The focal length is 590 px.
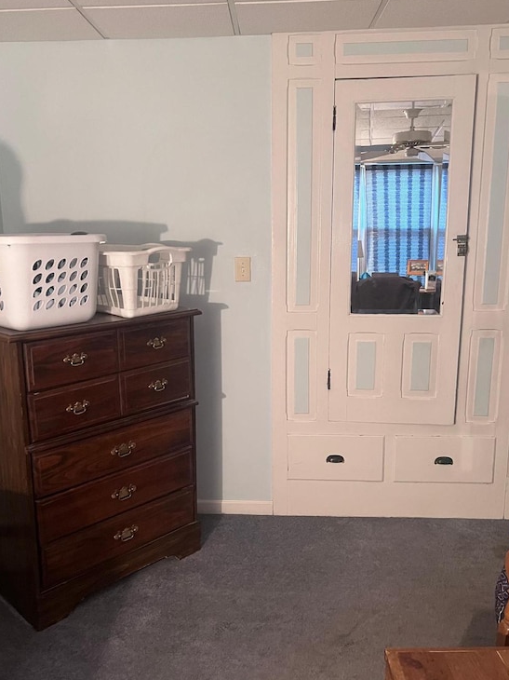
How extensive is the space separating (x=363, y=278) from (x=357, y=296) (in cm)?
8

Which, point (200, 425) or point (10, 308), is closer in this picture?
point (10, 308)

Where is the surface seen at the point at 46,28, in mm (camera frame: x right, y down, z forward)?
(-841, -1260, 2371)

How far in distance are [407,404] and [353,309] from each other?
0.52 metres

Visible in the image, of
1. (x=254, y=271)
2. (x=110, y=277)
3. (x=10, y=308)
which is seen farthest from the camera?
(x=254, y=271)

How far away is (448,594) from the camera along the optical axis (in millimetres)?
2287

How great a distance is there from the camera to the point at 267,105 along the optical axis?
2.59 m

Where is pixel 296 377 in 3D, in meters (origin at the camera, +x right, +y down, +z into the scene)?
(0.20, 0.18, 2.80)

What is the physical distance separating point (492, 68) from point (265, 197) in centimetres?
109

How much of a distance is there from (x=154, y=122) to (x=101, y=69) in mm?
312

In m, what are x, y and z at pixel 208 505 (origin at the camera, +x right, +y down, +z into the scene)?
(-0.23, 0.83, 2.94)

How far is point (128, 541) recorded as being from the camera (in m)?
2.33

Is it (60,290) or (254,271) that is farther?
(254,271)

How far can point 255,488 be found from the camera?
9.60 feet

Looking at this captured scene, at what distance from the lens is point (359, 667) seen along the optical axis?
1928mm

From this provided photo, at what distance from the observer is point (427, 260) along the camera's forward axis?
2648 millimetres

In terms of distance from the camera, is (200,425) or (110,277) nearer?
(110,277)

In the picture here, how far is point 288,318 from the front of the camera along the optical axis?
2740mm

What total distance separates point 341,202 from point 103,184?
1.07 m

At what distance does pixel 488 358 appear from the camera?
2.73 meters

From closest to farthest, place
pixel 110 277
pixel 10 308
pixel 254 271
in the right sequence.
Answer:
pixel 10 308
pixel 110 277
pixel 254 271

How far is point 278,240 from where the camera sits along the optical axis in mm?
2664

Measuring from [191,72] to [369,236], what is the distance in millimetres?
1066
